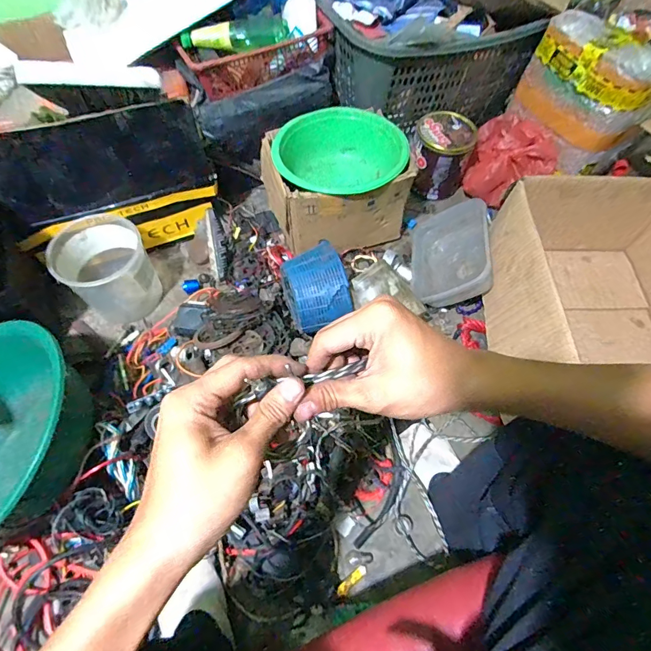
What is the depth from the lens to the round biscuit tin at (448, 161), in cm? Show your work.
Edges: (443, 110), (443, 199)
True size parallel to the image plane ≈ 23.2 cm
Size in pixels = 199 - 110 = 89 px
Focal length ≈ 400 px
Distance from the camera = focal length × true size / size in pixels = 400 × 23.2 / 89 = 104.3 cm
